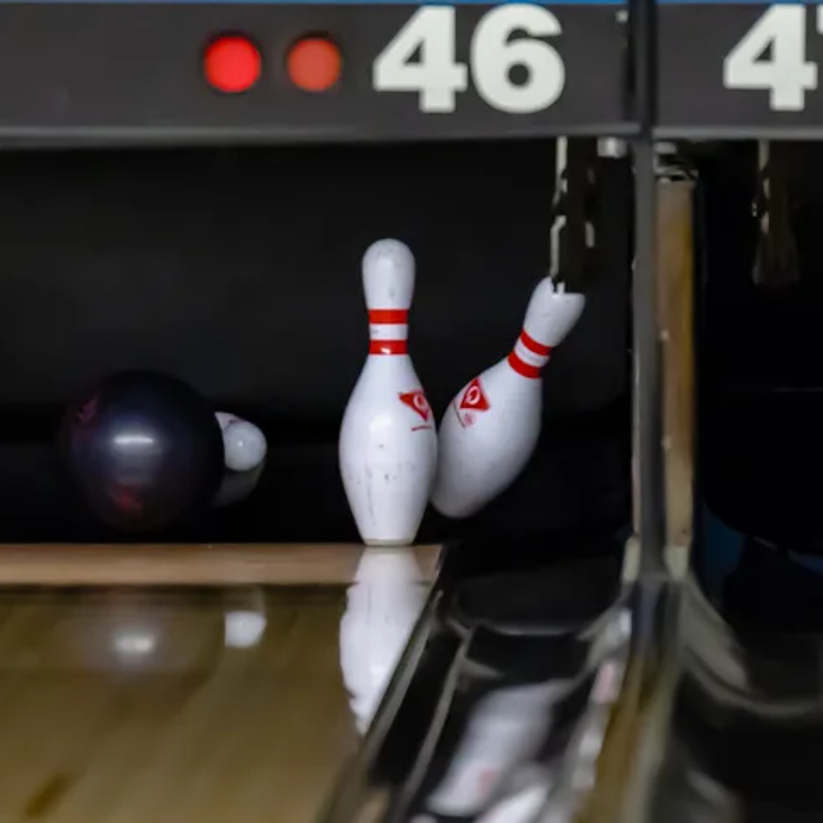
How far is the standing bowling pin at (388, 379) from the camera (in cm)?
1049.9
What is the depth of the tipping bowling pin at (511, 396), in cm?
1056.8
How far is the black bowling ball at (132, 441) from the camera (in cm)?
1050.9
